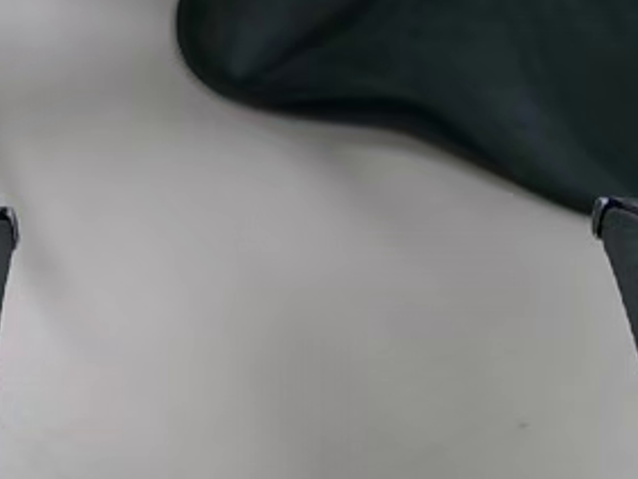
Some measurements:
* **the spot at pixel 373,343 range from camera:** 0.27 m
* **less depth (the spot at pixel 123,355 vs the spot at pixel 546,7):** the spot at pixel 123,355
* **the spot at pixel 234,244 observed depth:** 0.29 m
